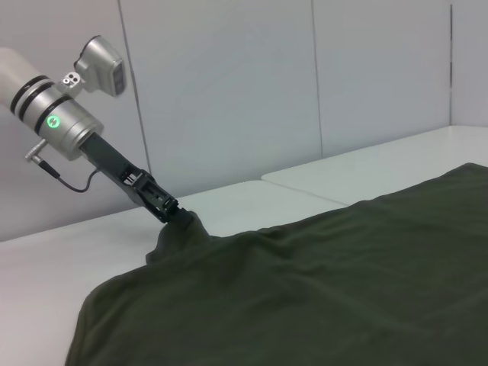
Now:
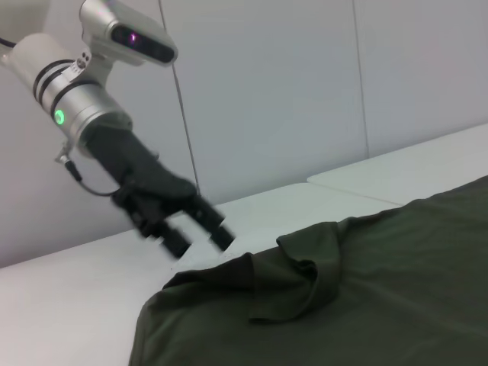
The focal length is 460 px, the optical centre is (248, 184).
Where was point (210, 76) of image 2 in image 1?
[168, 70]
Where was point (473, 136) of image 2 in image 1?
[421, 142]
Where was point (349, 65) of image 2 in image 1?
[307, 67]
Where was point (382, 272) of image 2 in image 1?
[321, 269]
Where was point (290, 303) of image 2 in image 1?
[232, 297]
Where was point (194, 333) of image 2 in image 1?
[134, 326]
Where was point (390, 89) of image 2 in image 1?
[345, 92]
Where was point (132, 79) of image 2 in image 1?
hidden
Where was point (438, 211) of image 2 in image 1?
[380, 212]
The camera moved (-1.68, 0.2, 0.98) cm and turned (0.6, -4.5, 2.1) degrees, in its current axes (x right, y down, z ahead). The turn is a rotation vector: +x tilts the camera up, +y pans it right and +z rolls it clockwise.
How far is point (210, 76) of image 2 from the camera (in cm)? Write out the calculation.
Match in image 1: (168, 70)
Lens distortion: small
Corrected for the turn = (168, 70) rotated by (-0.6, 4.5, -2.1) degrees = (201, 79)
Parallax in x = 201 - 210 = -9 px, too small to triangulate
Depth by eye ≈ 85.1 cm
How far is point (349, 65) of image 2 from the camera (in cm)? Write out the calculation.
Match in image 1: (307, 67)
Lens distortion: small
Corrected for the turn = (307, 67) rotated by (-0.6, 4.5, -2.1) degrees = (340, 68)
Parallax in x = 340 - 349 = -9 px, too small to triangulate
Depth by eye ≈ 97.1 cm
